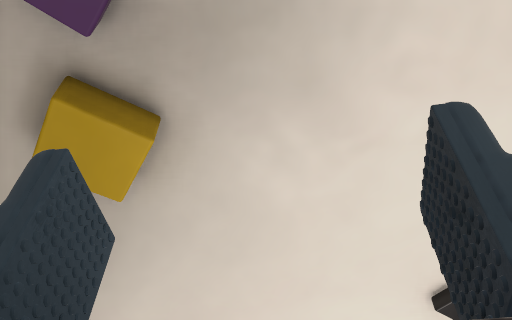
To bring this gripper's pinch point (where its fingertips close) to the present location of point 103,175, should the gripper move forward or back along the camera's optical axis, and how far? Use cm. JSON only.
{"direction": "forward", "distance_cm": 10.5}

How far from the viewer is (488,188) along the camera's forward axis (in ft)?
0.29

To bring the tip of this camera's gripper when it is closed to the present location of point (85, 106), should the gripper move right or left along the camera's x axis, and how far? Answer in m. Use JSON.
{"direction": "left", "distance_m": 0.079}

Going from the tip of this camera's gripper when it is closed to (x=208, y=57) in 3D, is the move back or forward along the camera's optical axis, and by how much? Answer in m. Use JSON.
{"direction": "forward", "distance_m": 0.086}

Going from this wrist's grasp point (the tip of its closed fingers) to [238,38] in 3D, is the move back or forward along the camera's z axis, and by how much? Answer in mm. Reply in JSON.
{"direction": "forward", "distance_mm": 80}

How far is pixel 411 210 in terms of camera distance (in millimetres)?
280

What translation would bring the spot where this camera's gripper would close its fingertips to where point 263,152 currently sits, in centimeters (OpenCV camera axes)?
(0.5, -1.0, 12.2)

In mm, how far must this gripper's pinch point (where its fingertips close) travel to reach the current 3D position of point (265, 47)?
101

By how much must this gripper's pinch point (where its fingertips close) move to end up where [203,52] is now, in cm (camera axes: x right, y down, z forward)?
(-2.4, -5.6, 8.4)

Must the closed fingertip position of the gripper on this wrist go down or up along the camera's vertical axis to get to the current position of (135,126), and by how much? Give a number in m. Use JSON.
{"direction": "up", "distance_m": 0.022}

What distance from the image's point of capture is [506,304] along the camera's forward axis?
0.263ft

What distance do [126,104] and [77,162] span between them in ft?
0.13

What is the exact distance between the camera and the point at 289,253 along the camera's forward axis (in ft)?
1.01

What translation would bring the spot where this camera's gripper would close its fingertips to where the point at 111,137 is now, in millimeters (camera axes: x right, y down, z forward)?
(-69, -16, 90)

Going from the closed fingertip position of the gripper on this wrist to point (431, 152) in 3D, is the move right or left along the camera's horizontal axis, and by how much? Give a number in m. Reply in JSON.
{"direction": "right", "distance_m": 0.045}

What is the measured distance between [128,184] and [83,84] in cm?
5.5

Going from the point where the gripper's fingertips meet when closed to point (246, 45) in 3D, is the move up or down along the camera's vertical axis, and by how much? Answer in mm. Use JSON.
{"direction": "up", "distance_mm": 59}

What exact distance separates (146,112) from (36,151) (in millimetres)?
57

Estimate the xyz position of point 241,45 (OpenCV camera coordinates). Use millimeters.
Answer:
(-7, -53, 213)

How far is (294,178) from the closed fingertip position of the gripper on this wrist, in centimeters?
13.6
